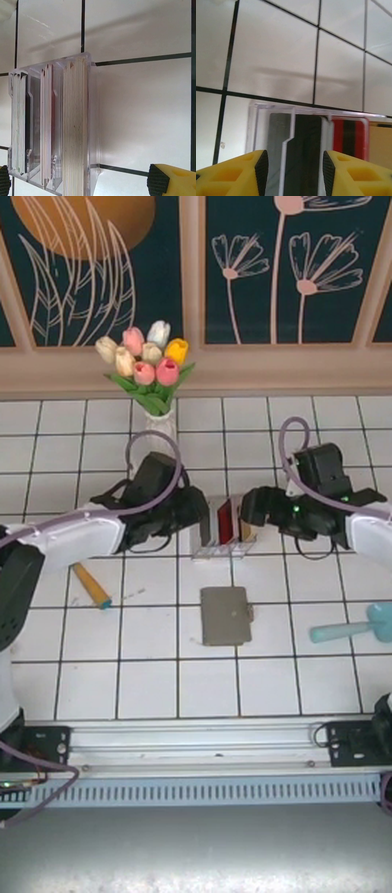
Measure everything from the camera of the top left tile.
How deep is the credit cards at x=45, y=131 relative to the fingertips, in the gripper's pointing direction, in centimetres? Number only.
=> 5.6
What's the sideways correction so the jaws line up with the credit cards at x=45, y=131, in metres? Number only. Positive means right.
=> -0.024
